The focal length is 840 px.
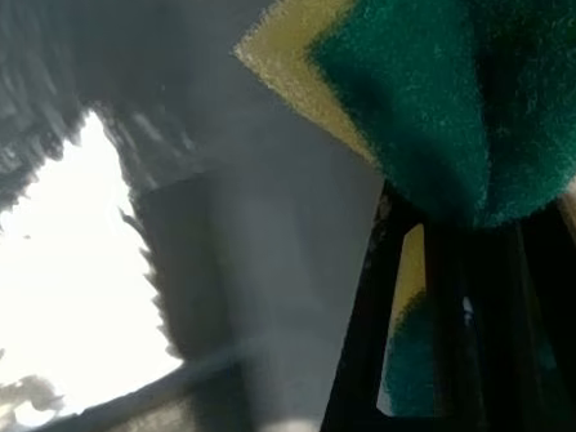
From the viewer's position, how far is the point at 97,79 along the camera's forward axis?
486mm

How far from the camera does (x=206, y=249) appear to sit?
1.686ft

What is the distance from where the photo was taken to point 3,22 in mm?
471

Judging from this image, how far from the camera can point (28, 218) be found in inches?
18.97

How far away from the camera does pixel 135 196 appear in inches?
19.60

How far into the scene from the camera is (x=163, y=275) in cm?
50.6
